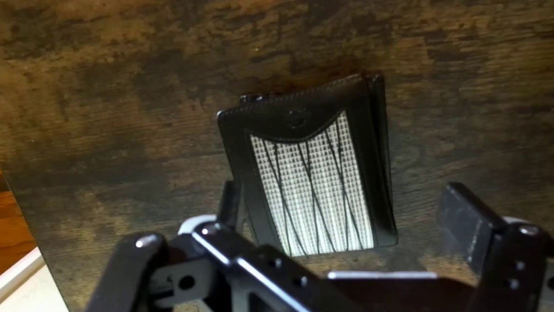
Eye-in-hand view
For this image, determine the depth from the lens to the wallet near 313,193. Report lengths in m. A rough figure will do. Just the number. 0.22
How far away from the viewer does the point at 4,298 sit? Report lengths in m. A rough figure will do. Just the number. 0.59
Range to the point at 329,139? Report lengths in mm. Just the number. 211
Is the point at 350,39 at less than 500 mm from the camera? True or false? True
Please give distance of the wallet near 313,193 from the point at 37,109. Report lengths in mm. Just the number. 208
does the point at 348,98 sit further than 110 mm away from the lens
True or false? True
